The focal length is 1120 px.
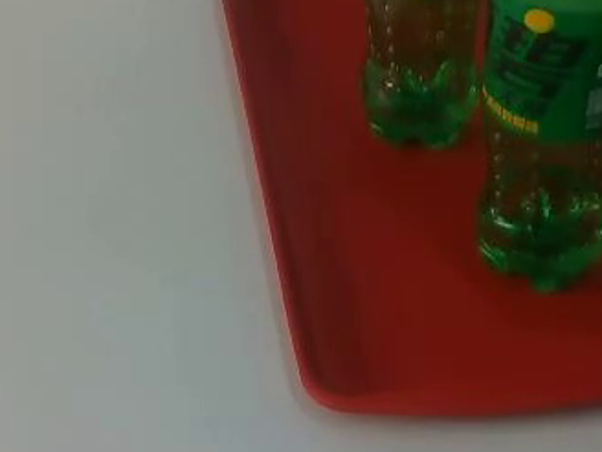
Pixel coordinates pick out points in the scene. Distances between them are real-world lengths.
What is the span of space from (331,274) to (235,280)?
1.77 inches

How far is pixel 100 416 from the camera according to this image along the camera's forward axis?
18.84 inches

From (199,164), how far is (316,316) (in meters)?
0.126

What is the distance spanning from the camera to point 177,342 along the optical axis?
0.504 meters

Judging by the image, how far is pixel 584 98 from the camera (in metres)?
0.424

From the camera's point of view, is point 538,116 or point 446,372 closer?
point 538,116

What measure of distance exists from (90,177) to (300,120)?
0.369 feet

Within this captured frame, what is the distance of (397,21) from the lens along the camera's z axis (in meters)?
0.526

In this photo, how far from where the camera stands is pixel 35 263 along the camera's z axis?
543 mm

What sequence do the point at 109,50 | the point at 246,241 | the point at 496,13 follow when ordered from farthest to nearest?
1. the point at 109,50
2. the point at 246,241
3. the point at 496,13

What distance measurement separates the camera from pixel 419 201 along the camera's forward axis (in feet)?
1.811

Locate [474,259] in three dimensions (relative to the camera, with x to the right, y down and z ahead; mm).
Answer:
(81, 16, 522)

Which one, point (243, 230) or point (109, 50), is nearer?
point (243, 230)

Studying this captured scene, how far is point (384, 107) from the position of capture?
1.865 ft

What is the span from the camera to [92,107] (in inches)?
24.47

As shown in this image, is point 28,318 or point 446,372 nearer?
point 446,372

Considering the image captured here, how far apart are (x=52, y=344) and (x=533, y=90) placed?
238 millimetres

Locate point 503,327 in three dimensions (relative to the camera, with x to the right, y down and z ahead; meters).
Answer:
(0.090, 0.045, 0.493)

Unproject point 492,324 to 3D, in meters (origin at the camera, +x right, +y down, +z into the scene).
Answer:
(0.085, 0.043, 0.495)

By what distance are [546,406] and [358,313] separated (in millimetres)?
98

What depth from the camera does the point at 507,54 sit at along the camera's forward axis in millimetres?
426

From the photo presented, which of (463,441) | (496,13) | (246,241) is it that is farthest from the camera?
(246,241)

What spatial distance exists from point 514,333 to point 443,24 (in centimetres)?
14.6
